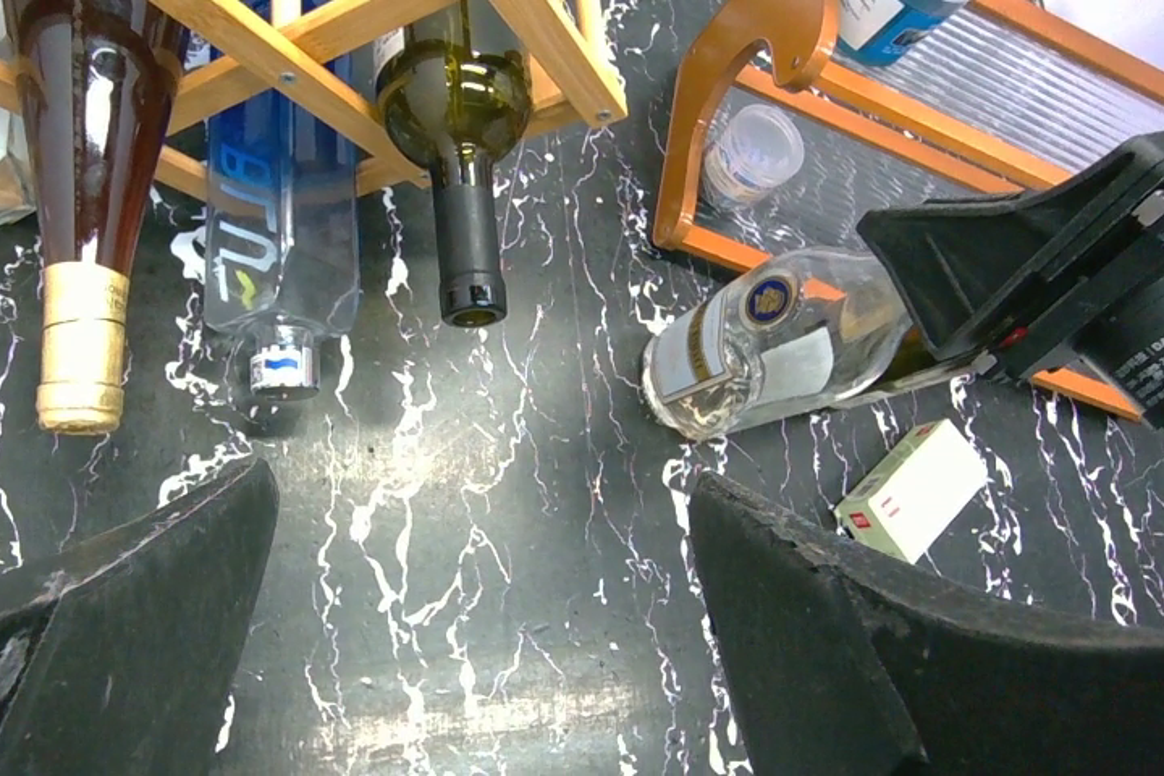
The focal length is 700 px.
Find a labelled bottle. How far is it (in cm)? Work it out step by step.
Pixel: (784, 346)
Endpoints: (737, 279), (803, 410)
Size in pixels = sqrt((803 - 737)^2 + (410 - 279)^2) = 147 px
Real size ≈ 8.6 cm
Distance from the camera = focal length * real size / size in pixels = 700 * 8.6 / 147 = 41.0 cm
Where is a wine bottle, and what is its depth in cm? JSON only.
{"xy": [456, 104], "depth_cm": 30.9}
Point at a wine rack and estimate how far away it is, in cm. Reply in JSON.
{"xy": [275, 52], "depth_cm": 28.6}
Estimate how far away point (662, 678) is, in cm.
45.0
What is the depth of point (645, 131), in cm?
55.3
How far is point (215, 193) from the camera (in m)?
0.36
